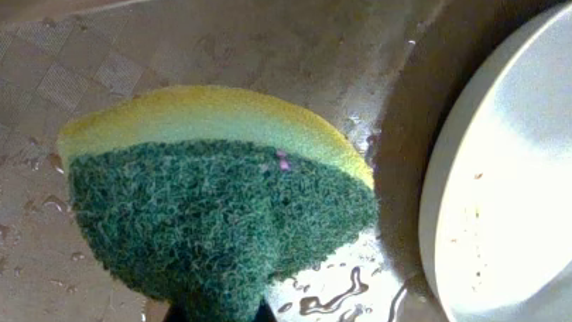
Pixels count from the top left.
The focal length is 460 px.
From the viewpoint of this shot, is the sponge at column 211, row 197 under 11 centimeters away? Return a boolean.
True
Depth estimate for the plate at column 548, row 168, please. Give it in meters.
0.259
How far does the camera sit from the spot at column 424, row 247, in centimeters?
22.8
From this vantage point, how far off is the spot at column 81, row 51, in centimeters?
13.3
